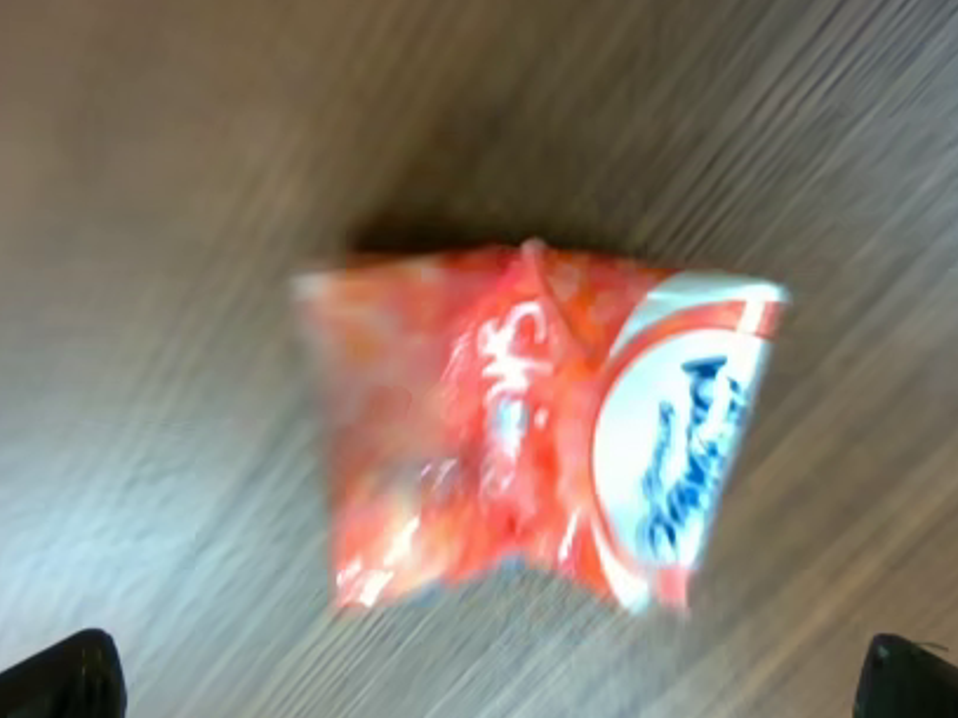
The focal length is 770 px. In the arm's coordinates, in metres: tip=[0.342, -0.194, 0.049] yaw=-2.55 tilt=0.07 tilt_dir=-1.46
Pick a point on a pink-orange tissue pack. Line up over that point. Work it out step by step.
Pink-orange tissue pack: at (540, 370)
Where the gripper would land: (483, 548)
Offset right in the picture ≈ 0.009 m
Offset up in the picture ≈ 0.028 m
Picture right, in the arm's axes = (cos(yaw), sin(yaw)) = (cos(-2.55), sin(-2.55)) = (-0.830, -0.558)
Picture up, in the arm's axes = (-sin(yaw), cos(yaw)) = (0.558, -0.830)
Move = offset right × picture right + offset up × picture up = 0.009 × (-0.830, -0.558) + 0.028 × (0.558, -0.830) = (0.008, -0.028) m
Goal = tip + move = (0.342, -0.194) + (0.008, -0.028) = (0.350, -0.222) m
Distance to move = √(0.008² + (-0.028)²) = 0.029 m
Lined up before the move (within 0.02 m)? 0.029 ≥ 0.02, so no
